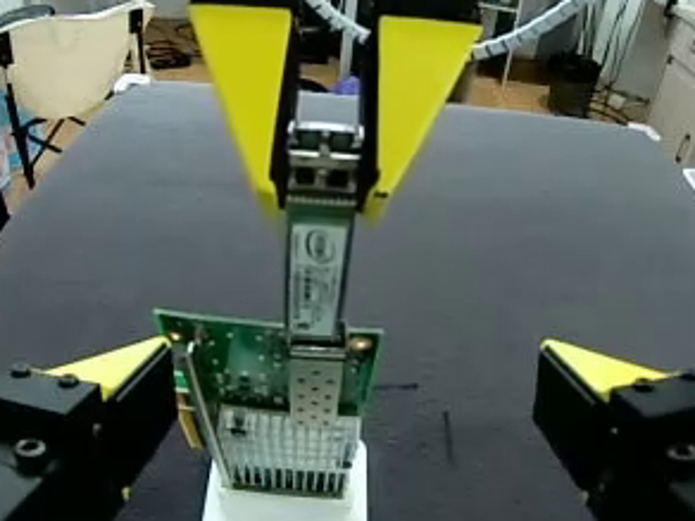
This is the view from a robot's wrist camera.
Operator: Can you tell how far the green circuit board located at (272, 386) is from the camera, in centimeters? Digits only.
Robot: 15.9
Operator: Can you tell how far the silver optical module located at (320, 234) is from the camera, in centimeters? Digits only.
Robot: 11.7
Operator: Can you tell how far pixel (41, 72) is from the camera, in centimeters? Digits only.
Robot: 106.5
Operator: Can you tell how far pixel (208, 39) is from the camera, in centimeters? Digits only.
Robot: 11.5
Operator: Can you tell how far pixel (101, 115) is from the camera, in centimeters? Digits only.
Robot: 48.5
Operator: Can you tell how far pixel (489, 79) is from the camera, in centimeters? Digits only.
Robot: 257.1
